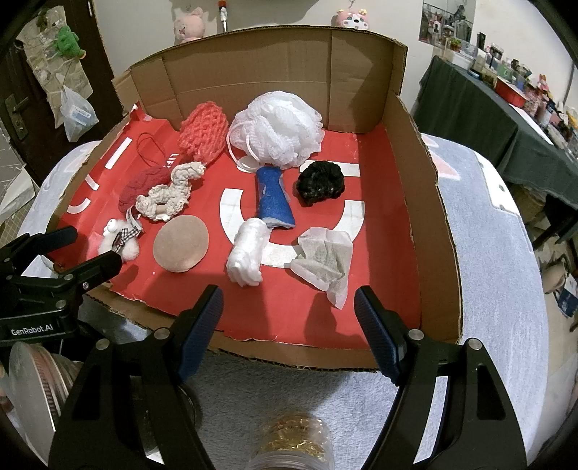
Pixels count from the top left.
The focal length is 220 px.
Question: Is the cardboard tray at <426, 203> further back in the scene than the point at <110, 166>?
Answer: No

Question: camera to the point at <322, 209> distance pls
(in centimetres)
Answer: About 20.1 centimetres

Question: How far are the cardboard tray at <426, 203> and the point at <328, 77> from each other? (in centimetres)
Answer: About 18.0 centimetres

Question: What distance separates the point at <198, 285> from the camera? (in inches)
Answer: About 6.4 inches

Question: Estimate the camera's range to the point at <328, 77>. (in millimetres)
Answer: About 207 millimetres

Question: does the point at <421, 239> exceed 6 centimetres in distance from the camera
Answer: Yes

